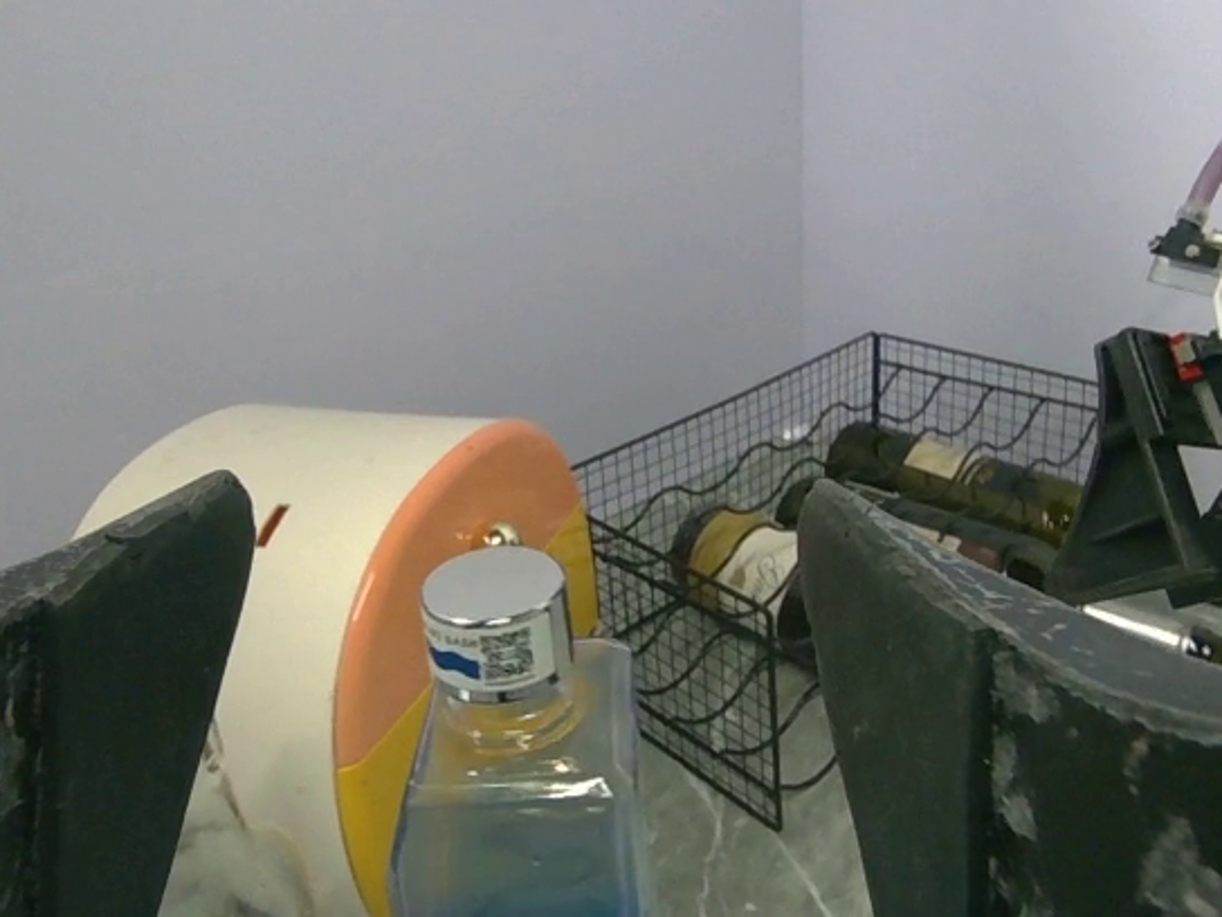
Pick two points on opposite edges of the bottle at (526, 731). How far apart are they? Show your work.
Physical size ~ 5.0 cm
Opposite edges: (423, 731), (636, 731)
Size in pixels = 636 - 423 = 213 px
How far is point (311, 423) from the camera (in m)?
0.479
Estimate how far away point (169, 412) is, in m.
0.618
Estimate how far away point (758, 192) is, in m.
0.909
